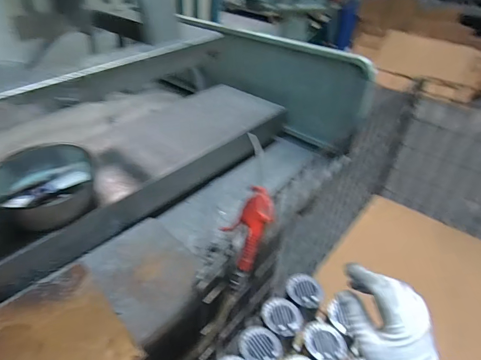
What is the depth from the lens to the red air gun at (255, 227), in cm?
53.3
